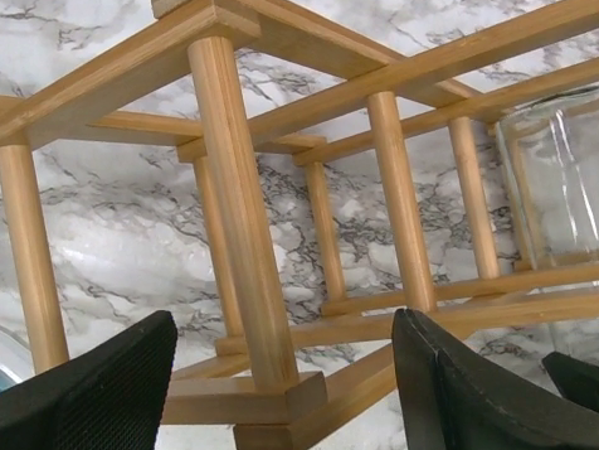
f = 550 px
Estimate the distance between the camera and the spot at column 27, row 91. Measure in centimetres. No need to be exact.
around 36 centimetres
Measure the spot at column 74, row 339 to the spot at column 327, row 238, straight line. Measure in centimetres. No need to be exact.
around 18 centimetres
Tell me the distance between the camera and the spot at column 327, row 238. Measure in centimetres. No need to be exact.
around 37 centimetres
